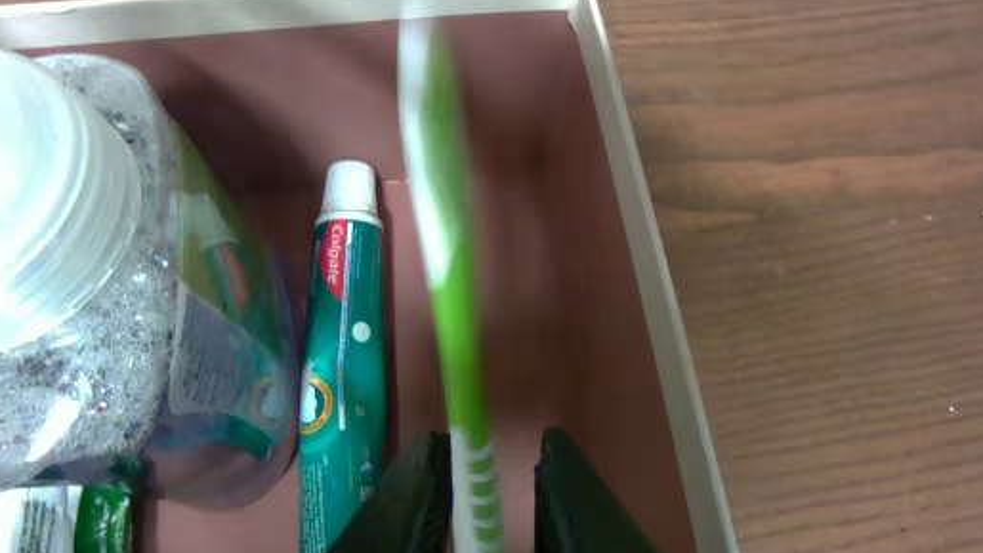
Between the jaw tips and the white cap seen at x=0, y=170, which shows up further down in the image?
the jaw tips

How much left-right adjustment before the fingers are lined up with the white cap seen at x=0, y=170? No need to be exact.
2 inches left

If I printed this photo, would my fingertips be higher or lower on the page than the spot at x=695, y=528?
higher

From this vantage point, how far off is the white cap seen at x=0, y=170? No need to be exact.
3 inches

